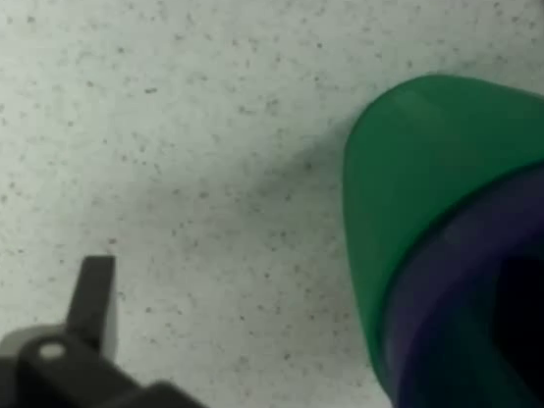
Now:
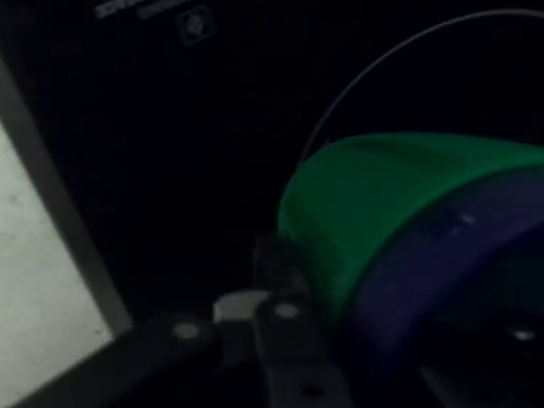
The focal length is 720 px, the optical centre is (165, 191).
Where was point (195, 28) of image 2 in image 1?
out of view
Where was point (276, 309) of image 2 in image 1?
on the gripper
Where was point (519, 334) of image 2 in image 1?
on the gripper
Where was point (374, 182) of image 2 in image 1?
moved
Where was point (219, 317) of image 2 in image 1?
on the gripper
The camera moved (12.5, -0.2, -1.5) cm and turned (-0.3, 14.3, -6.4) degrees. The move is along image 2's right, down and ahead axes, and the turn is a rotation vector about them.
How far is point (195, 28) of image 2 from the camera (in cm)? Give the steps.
In image 1: out of view, so can't triangulate
Depth ≈ 23.6 cm
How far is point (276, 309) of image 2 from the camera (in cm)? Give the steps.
In image 1: it moves with the camera, so can't triangulate
Depth ≈ 12.8 cm
